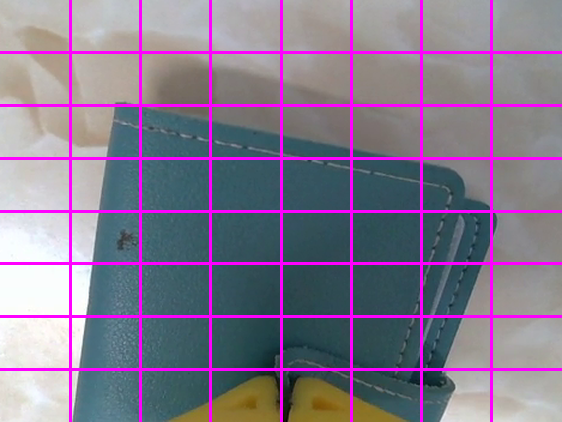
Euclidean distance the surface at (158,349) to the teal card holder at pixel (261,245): 2.9 centimetres
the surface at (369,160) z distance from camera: 8.7 centimetres
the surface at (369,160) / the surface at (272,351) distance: 4.2 centimetres
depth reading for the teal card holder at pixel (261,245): 8.8 centimetres
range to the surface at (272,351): 9.3 centimetres
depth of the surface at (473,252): 10.2 centimetres
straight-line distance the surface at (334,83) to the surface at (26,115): 6.5 centimetres
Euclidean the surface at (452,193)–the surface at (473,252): 2.1 centimetres
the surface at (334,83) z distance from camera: 9.9 centimetres
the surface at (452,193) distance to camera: 8.9 centimetres
